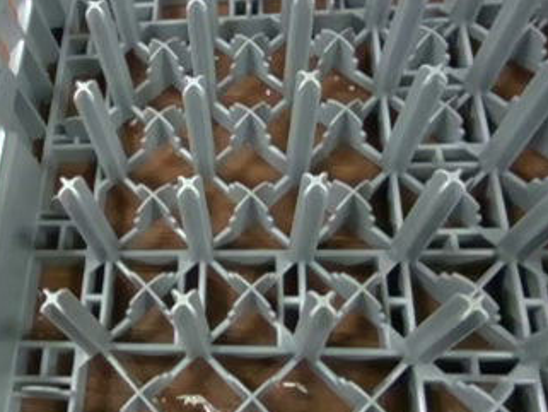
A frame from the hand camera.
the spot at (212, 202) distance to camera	321 millimetres
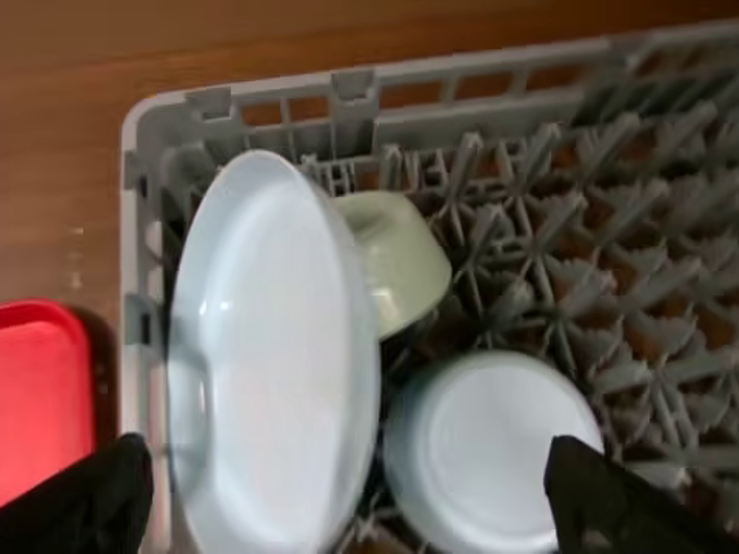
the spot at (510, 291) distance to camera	341 millimetres
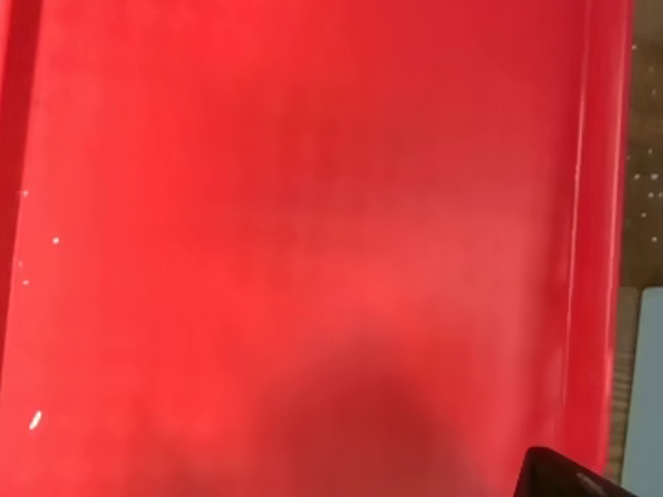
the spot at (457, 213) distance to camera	304 millimetres
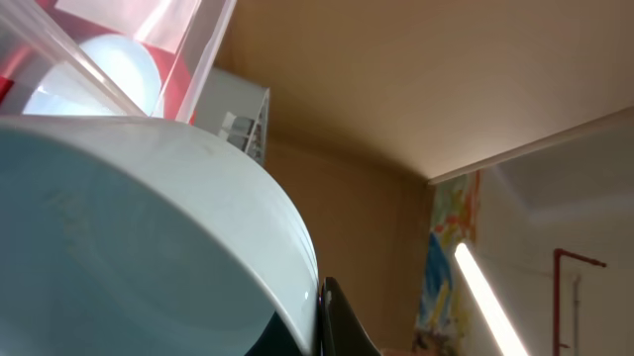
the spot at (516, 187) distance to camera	1117 millimetres
